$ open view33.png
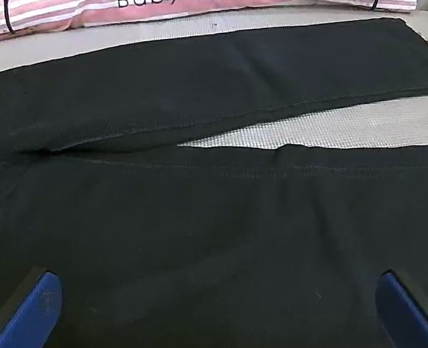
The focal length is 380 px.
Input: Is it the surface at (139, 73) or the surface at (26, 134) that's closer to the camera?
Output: the surface at (26, 134)
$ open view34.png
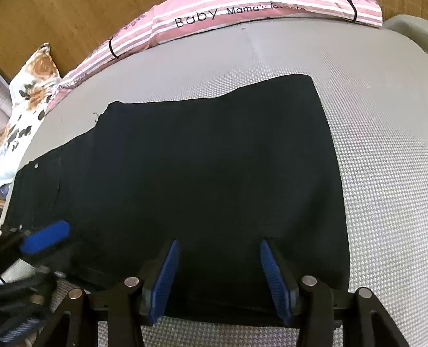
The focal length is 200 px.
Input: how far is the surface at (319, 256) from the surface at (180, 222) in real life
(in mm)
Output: 98 millimetres
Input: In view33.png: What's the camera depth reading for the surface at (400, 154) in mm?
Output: 325 millimetres
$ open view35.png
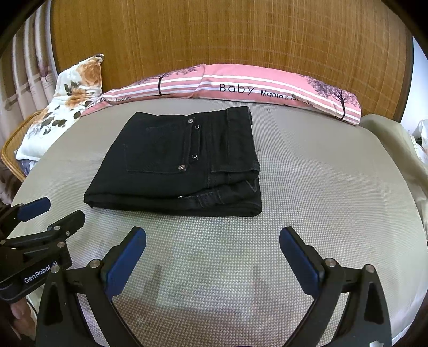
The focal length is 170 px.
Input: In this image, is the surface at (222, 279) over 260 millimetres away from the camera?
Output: no
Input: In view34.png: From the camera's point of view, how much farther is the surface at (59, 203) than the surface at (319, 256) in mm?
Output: 102 millimetres
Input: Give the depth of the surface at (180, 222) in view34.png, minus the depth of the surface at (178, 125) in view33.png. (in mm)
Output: -218 millimetres
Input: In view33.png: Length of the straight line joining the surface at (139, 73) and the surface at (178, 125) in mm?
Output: 113 millimetres
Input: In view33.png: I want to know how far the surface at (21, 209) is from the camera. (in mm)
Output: 295 millimetres
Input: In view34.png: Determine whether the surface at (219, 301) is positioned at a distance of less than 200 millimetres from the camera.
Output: yes
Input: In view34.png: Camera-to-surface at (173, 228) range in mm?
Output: 141 millimetres
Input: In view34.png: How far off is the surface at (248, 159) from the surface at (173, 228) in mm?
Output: 76 millimetres
